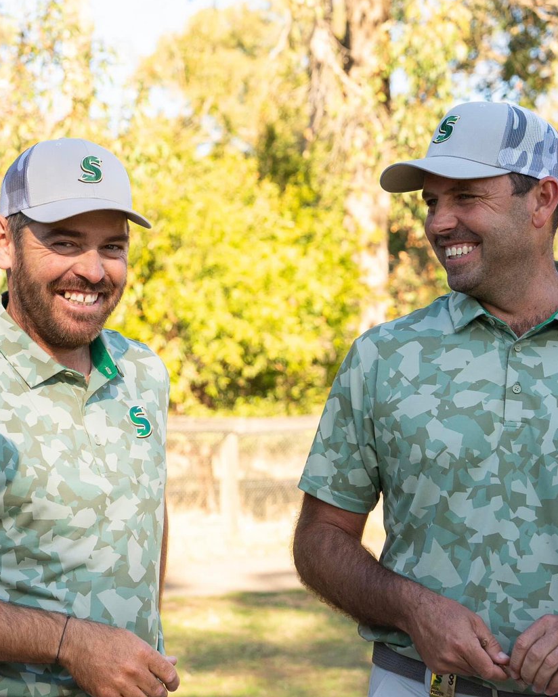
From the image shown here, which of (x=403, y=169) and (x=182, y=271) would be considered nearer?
(x=403, y=169)

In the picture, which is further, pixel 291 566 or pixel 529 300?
pixel 291 566

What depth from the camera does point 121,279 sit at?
10.4 ft

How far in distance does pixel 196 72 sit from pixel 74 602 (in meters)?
16.2

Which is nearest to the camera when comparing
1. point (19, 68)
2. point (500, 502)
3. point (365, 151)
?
point (500, 502)

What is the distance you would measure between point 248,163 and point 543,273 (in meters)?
9.85

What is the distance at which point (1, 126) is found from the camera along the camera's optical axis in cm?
1028

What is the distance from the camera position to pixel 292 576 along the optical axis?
33.0 feet

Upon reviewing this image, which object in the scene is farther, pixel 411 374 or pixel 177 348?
pixel 177 348

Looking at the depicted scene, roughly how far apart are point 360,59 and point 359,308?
10.3ft

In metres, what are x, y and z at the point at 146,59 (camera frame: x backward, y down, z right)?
(-14.42, -3.74, -1.71)

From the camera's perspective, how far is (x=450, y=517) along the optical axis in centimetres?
296

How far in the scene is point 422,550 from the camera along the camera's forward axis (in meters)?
3.00

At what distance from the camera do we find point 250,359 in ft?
39.7

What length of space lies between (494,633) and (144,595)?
93 centimetres

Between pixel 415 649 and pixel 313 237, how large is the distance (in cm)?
984

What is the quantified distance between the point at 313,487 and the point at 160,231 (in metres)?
8.43

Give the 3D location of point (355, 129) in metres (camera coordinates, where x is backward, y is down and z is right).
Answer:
(-12.45, -2.45, 0.85)

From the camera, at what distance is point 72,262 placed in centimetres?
304

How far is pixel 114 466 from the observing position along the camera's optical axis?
118 inches

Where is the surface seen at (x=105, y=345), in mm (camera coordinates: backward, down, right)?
(-3228, -9, -505)

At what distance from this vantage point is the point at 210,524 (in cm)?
1100

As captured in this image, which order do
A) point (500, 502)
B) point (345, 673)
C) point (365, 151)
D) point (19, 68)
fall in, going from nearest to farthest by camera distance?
point (500, 502) < point (345, 673) < point (19, 68) < point (365, 151)
